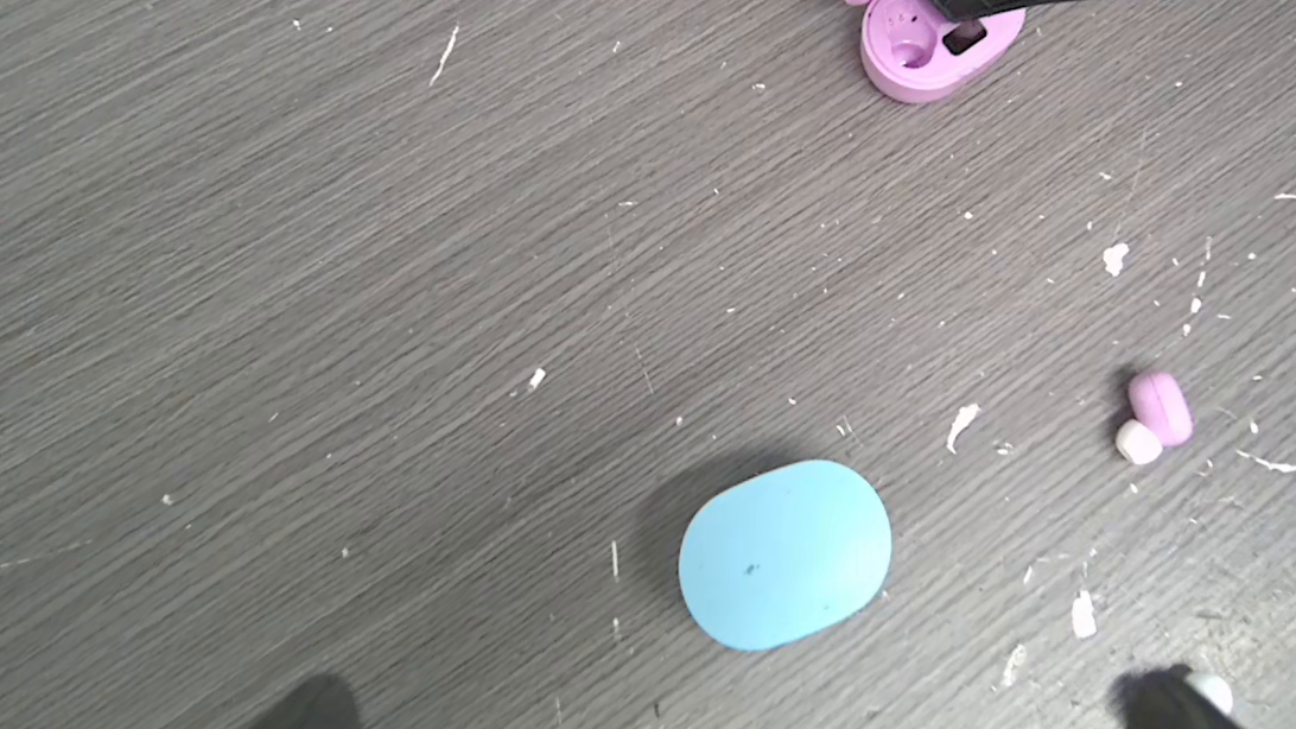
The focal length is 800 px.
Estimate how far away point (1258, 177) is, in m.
0.271
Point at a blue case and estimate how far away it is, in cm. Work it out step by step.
Pixel: (785, 553)
Opposite edges: (684, 598), (886, 511)
Size in pixels = sqrt((886 - 684)**2 + (598 - 511)**2) = 220 px
Actual size ~ 5.8 cm
Depth = focal length * actual size / size in pixels = 800 * 5.8 / 220 = 21.1 cm
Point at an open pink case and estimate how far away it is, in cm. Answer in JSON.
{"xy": [909, 69], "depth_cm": 26.5}
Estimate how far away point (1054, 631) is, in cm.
23.0
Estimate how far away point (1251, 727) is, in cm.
22.3
